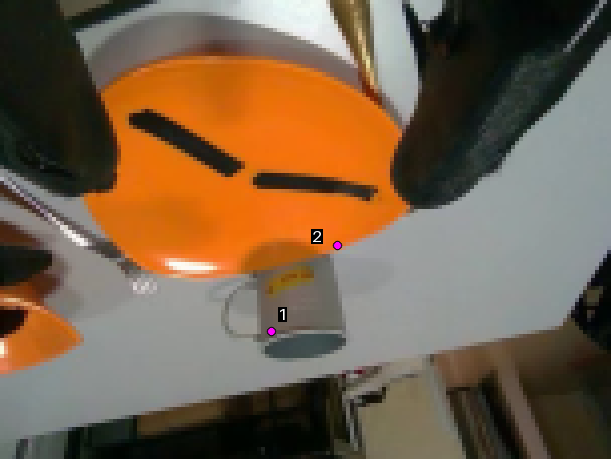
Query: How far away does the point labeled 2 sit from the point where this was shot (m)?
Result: The depth is 0.377 m.
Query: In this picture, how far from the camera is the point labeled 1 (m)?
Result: Approximately 0.366 m.
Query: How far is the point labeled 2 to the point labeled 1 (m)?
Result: ~0.091 m
